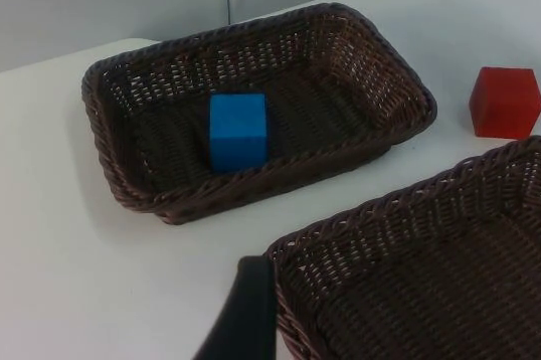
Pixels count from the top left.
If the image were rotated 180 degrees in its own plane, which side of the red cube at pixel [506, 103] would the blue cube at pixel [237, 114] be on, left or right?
right
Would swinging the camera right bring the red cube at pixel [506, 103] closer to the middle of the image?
yes
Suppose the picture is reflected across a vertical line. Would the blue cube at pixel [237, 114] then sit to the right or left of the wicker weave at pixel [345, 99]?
right
